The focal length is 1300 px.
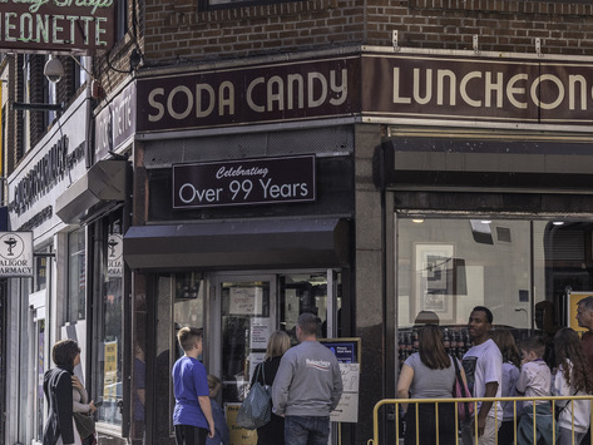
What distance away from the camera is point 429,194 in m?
12.5

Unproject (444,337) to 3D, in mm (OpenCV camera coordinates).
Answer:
(1420, 1107, 12490)

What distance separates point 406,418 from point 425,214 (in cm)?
207

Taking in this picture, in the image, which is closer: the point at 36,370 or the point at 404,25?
the point at 404,25

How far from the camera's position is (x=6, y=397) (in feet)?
80.9

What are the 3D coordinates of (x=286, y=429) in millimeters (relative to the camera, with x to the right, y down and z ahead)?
(-88, 1819, 11422)

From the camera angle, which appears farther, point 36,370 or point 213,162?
point 36,370

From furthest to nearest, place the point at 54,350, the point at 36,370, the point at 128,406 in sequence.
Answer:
the point at 36,370
the point at 128,406
the point at 54,350

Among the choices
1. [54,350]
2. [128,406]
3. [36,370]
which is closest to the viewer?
[54,350]

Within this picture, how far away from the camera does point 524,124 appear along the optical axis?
12.6 m

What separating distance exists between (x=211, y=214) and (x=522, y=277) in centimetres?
314

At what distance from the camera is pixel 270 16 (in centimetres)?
1287

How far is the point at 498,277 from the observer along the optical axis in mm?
12629

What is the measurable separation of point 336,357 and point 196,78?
326cm

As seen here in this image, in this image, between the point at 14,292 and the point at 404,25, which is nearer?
the point at 404,25

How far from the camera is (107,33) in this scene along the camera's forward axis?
13.2 meters

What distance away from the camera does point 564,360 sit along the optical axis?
36.5 ft

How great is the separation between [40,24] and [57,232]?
251 inches

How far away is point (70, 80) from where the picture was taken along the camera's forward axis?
59.6 feet

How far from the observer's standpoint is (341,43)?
1252cm

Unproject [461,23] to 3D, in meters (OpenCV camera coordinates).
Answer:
(1.61, -1.94, 12.62)

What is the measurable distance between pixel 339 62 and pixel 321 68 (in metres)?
0.19

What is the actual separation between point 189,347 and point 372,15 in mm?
3608
